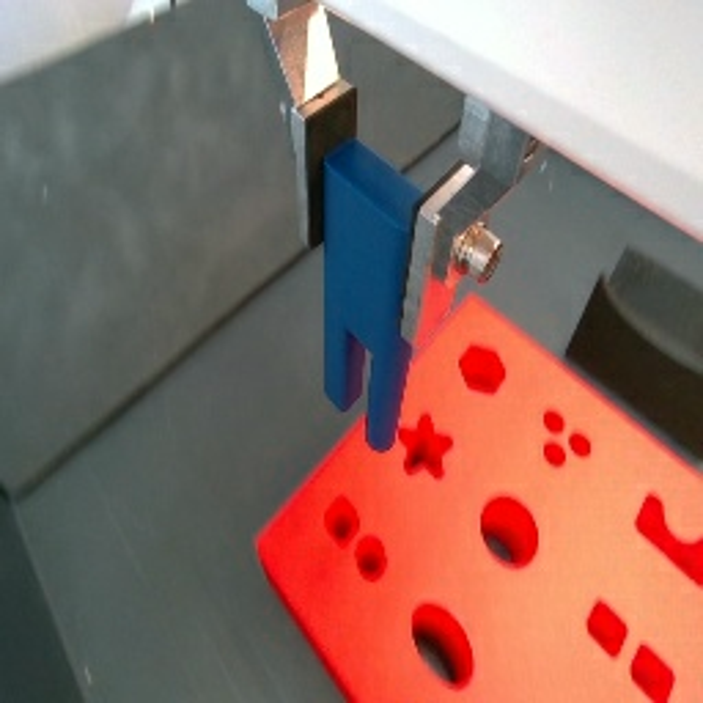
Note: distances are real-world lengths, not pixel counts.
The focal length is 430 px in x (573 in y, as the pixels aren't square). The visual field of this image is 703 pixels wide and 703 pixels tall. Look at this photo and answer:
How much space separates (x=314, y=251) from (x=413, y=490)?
0.251 m

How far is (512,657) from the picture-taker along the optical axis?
9.18 inches

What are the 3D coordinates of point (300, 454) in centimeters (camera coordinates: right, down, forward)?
(-3.5, 6.1, 35.1)

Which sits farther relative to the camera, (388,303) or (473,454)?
(473,454)

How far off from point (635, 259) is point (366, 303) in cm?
37.6

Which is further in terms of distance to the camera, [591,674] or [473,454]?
[473,454]

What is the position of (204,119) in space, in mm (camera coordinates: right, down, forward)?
(-131, -167, 404)

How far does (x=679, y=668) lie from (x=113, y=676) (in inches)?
13.13

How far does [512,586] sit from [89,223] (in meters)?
0.376

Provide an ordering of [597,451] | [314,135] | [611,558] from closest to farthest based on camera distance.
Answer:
[314,135] < [611,558] < [597,451]

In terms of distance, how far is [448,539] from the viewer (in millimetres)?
265

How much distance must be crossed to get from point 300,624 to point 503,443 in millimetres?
162

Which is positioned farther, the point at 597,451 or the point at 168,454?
the point at 168,454

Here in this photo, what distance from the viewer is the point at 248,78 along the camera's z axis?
0.425m

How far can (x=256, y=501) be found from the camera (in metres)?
0.332

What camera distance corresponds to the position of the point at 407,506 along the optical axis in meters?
0.276

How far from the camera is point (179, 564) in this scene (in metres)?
0.310

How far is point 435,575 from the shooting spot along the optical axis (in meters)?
0.255

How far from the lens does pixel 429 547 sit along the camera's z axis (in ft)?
0.862

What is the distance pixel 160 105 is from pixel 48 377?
200 mm

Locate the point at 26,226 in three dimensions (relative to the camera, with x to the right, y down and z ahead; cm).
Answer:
(-24.9, -7.6, 33.5)

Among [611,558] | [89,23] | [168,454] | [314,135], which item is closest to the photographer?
[314,135]

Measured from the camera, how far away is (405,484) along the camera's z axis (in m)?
0.283
